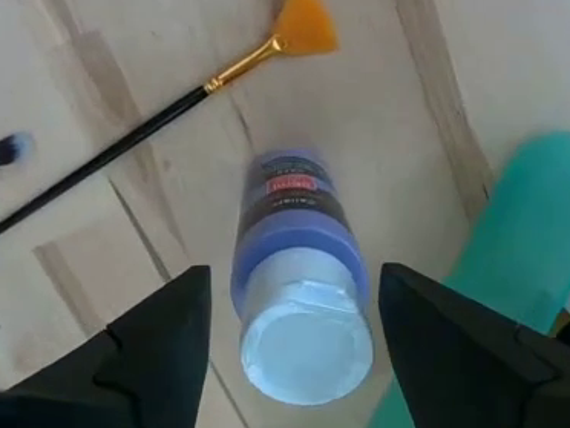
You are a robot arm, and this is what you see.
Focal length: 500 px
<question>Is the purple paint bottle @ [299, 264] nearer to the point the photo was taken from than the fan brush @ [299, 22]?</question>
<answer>yes</answer>
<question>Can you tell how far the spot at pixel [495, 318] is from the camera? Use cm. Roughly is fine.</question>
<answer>~8 cm</answer>
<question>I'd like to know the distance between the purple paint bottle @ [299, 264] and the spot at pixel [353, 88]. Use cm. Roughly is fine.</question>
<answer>~9 cm</answer>
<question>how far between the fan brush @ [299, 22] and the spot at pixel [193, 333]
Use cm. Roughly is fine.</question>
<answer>~12 cm</answer>
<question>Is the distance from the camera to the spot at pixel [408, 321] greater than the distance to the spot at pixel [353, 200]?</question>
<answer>no</answer>
